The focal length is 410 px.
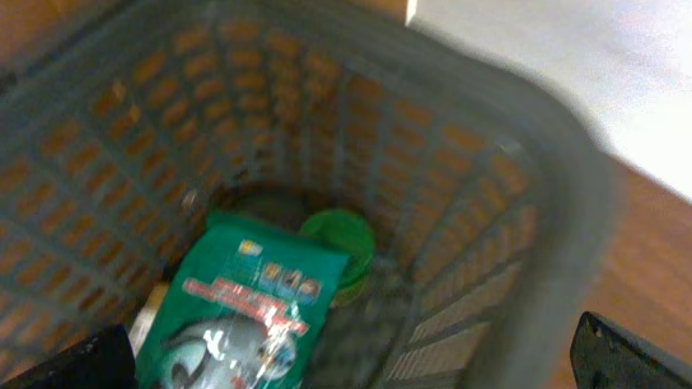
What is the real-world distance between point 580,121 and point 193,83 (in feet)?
0.831

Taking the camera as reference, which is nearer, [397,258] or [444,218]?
[444,218]

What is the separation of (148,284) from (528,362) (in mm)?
346

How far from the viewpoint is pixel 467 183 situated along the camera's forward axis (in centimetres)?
27.2

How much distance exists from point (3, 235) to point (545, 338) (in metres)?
0.299

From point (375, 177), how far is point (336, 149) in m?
0.041

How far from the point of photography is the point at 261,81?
32.9 cm

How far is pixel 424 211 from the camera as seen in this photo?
13.05 inches

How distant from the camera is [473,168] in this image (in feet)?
0.850

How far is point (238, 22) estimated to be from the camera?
0.897ft

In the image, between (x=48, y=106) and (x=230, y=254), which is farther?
(x=230, y=254)

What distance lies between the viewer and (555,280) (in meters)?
0.166

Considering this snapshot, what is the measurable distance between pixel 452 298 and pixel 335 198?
0.513 ft

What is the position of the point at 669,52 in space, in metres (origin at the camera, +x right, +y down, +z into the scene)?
(0.331, -0.145, 0.422)

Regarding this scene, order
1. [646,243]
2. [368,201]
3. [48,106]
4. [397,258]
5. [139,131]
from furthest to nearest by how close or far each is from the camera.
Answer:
[646,243]
[397,258]
[368,201]
[139,131]
[48,106]

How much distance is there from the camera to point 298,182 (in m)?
0.438

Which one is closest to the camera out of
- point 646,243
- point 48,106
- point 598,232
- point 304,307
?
point 598,232

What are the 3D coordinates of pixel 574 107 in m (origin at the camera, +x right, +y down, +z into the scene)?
(0.115, -0.044, 0.207)

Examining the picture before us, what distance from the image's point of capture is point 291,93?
33.0 centimetres

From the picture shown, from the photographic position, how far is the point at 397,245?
0.399m

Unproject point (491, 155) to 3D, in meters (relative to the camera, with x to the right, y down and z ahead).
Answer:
(0.084, -0.022, 0.240)

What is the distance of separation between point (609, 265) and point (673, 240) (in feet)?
0.296
